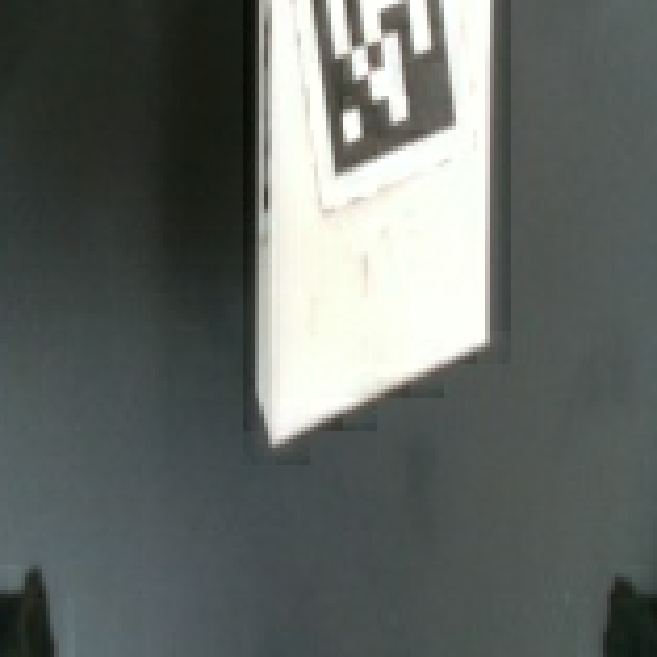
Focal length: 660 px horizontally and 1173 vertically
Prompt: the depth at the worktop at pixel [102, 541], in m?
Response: That's 0.131 m.

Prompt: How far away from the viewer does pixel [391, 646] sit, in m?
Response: Its depth is about 0.142 m.

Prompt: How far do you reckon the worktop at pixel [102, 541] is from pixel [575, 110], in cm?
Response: The distance is about 11.1 cm.

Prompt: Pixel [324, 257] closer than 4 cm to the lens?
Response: no

